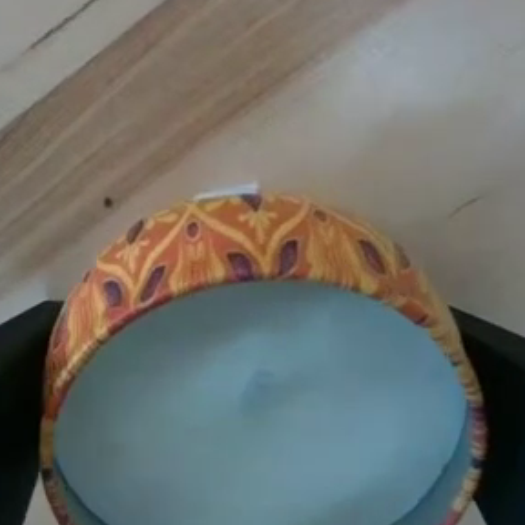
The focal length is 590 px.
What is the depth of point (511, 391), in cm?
7.9
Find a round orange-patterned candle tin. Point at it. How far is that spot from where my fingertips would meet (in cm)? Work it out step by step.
Where the fingertips would meet: at (244, 326), depth: about 11.0 cm
Round orange-patterned candle tin: at (263, 418), depth: about 8.7 cm
Ahead = object depth - fingertip depth = 8.7 - 11.0 = -2.3 cm
Right of the fingertips: about 0.1 cm
Down from the fingertips: about 1.0 cm
Total distance = sqrt(ahead^2 + right^2 + down^2) = sqrt((-2.3)^2 + 0.1^2 + 1.0^2) = 2.5 cm
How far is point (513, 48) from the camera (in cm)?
8.9
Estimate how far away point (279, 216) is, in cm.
7.8
